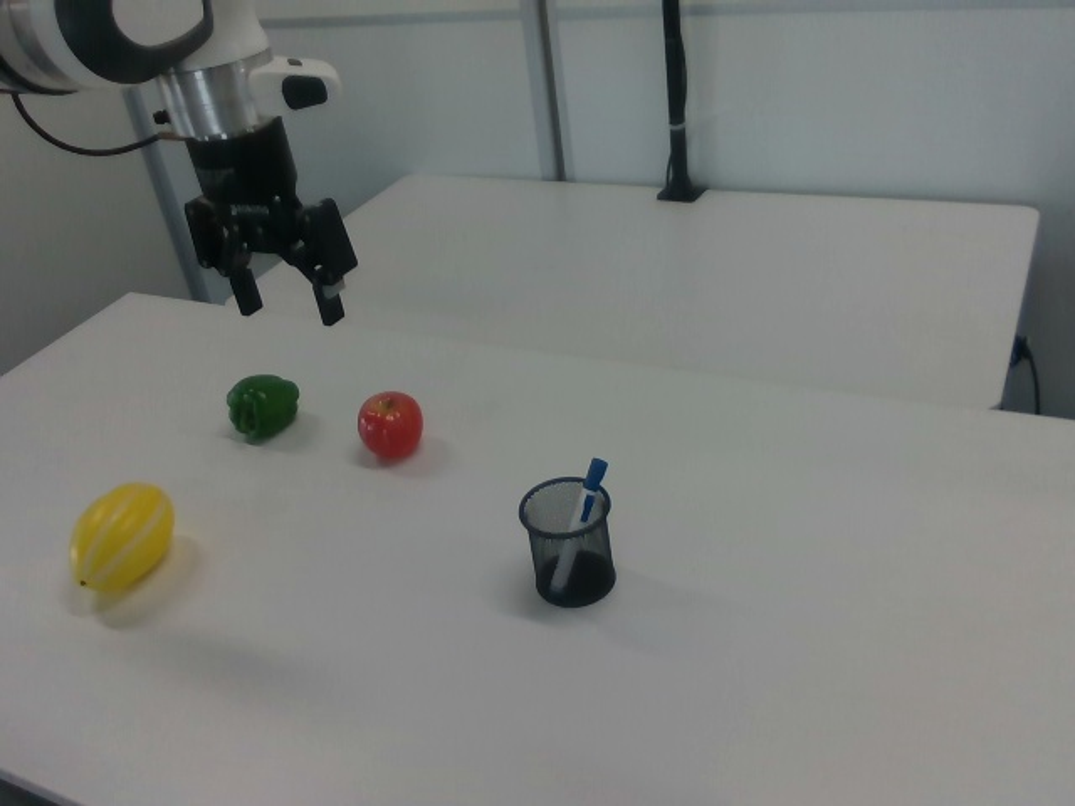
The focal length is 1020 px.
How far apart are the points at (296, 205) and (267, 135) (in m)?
0.06
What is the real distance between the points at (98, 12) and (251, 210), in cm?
20.9
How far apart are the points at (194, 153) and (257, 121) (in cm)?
5.9
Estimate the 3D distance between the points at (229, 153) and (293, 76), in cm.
7.5
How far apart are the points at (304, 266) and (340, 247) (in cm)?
3.2
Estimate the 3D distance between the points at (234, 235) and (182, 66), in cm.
14.6
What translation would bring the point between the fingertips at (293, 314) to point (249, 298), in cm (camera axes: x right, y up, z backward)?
-4.1, 1.6, -1.2
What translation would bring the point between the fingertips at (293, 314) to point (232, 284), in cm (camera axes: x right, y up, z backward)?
-5.2, 2.6, 0.1
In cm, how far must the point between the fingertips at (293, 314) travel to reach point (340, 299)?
5.9
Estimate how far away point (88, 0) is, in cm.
62.5
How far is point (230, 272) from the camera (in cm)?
86.5
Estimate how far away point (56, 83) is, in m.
0.68
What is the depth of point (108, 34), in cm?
63.6
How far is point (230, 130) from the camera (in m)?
0.75
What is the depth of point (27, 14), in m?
0.64
